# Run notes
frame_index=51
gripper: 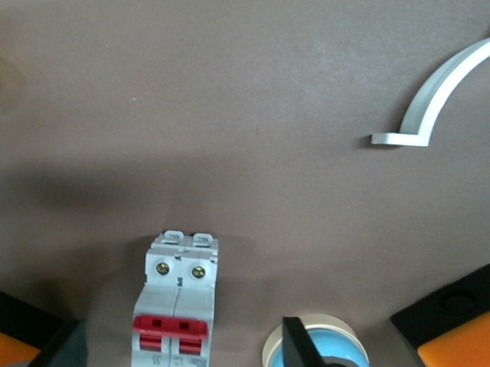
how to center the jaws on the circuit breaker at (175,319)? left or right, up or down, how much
Go 3 mm left and 9 mm up.

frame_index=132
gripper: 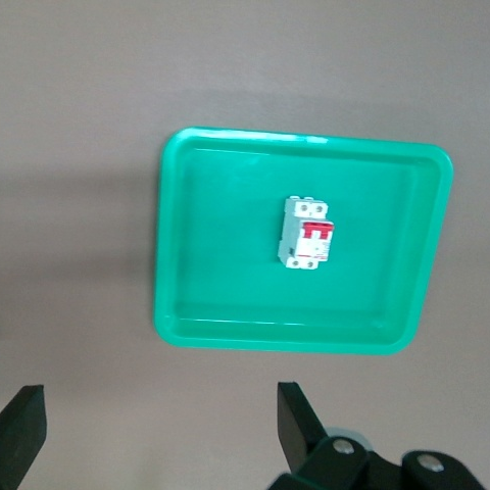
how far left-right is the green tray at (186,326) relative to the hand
My estimate is 13 mm right.

